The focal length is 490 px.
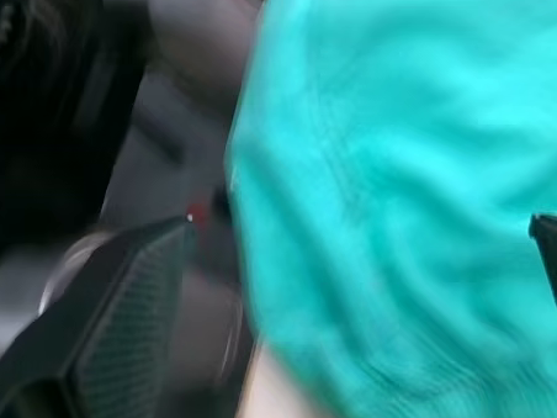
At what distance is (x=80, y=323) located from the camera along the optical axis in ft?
0.216

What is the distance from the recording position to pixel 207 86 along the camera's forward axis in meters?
0.384

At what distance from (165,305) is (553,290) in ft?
0.245

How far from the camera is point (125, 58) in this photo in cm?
33.4

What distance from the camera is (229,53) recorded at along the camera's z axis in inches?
14.21

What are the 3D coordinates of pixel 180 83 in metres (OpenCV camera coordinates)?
(-0.075, -0.097, 0.379)

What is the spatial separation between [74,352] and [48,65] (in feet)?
0.901

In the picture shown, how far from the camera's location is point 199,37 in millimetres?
339

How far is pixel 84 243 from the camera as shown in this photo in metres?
0.313

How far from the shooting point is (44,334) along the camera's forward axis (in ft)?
0.216

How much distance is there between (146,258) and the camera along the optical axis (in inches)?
3.22

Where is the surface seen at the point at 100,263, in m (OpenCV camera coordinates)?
(-0.028, 0.009, 0.079)
